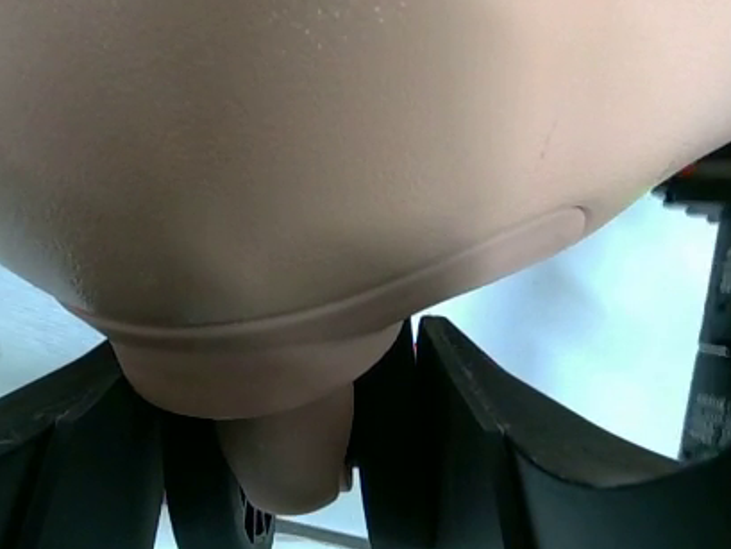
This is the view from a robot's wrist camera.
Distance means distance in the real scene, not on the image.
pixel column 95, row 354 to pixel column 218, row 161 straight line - 55 millimetres
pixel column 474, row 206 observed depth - 86 millimetres
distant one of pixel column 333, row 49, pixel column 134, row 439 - Pixel column 134, row 439
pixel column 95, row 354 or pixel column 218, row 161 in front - Pixel column 218, row 161
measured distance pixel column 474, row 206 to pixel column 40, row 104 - 50 millimetres
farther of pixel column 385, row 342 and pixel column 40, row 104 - Pixel column 385, row 342
